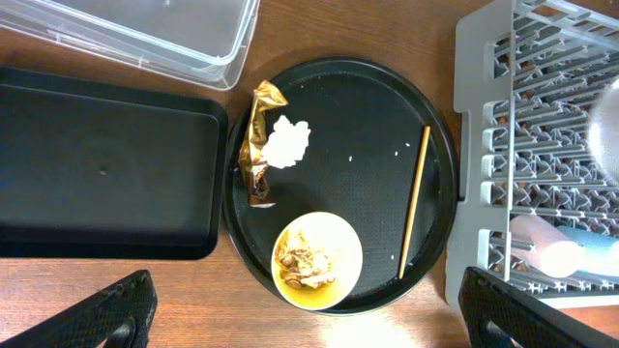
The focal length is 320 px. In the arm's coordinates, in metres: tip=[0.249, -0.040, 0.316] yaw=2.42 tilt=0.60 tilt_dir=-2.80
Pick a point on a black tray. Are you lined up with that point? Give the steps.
Black tray: at (366, 110)
Spot straight below the gripper: (230, 215)
Offset right in the picture ≈ 0.195 m
Offset up in the picture ≈ 0.153 m
Picture right, in the arm's axes = (cos(yaw), sin(yaw)) = (cos(2.42), sin(2.42)) = (-0.751, 0.661)
Picture up, in the arm's axes = (-sin(yaw), cos(yaw)) = (-0.661, -0.751)
Move = offset right * picture right + offset up * picture up = 0.195 * (-0.751, 0.661) + 0.153 * (-0.661, -0.751) = (-0.248, 0.014) m
New position = tip + move = (0.249, -0.040) + (-0.248, 0.014) = (0.001, -0.026) m
Distance to move = sqrt((-0.248)^2 + 0.014^2) = 0.248 m
Lined up (within 0.02 m)? 0.248 >= 0.02, so no
